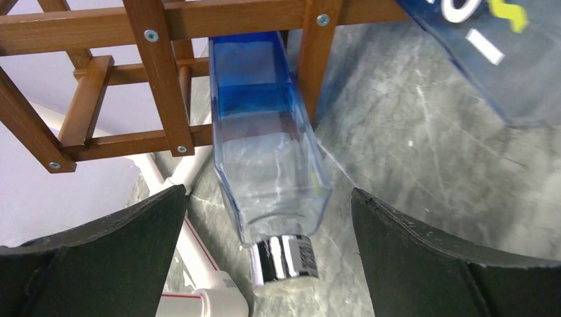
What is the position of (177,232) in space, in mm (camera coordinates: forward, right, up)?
(140, -50, -36)

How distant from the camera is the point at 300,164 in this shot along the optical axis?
0.159 metres

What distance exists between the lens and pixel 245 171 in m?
0.155

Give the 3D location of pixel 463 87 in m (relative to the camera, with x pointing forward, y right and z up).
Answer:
(0.188, 0.122, 0.048)

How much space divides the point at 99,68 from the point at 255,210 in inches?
9.81

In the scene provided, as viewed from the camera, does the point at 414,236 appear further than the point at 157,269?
No

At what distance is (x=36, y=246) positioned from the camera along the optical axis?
0.228ft

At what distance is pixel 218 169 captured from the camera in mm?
156

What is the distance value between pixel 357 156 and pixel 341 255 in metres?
0.076

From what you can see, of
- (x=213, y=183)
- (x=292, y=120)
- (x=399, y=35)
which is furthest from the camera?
(x=213, y=183)

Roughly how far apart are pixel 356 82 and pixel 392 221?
0.596 feet

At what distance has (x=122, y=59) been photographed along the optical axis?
47.3 cm

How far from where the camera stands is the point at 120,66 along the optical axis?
30.2 cm

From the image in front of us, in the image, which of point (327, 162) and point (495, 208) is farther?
point (327, 162)

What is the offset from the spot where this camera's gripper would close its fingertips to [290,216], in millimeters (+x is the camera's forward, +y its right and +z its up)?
(1, 12, -12)

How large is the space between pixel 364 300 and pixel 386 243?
0.335 ft

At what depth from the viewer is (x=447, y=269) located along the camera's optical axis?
0.213 feet

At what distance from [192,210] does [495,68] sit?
1.106 feet

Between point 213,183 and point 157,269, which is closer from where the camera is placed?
point 157,269

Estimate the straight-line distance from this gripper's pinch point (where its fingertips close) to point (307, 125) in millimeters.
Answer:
53

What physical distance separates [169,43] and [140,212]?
0.115m

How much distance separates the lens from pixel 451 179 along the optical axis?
6.80 inches

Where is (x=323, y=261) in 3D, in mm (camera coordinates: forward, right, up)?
(212, 32, -75)

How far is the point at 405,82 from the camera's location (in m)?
0.219

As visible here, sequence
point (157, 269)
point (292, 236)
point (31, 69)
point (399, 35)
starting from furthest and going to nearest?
point (31, 69) > point (399, 35) > point (292, 236) > point (157, 269)

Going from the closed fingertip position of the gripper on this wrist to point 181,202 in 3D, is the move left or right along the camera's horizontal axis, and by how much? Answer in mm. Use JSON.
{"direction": "left", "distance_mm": 44}

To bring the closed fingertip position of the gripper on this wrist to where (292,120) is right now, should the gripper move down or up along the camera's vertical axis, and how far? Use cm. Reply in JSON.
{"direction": "up", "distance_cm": 4.2}
